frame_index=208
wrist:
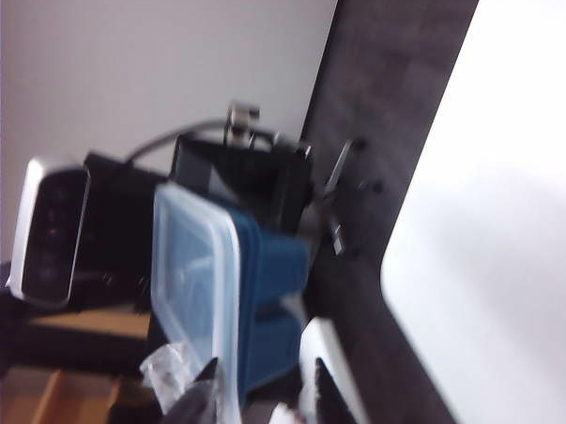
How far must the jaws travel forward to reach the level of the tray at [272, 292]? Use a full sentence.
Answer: The approach depth from the fingertips to the tray at [272, 292] is about 4.1 cm.
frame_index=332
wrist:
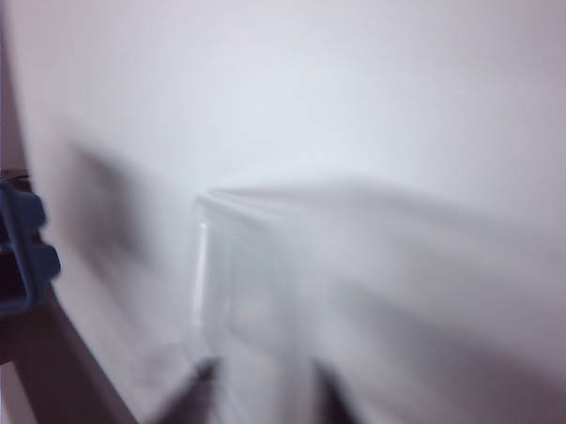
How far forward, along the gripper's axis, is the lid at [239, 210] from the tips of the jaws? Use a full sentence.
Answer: Measured along the approach axis, the fingertips are short of the lid at [239, 210] by 9.1 cm.
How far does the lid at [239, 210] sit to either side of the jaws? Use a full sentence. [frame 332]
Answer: The left/right displacement of the lid at [239, 210] relative to the tool tip is 2.1 cm to the left.
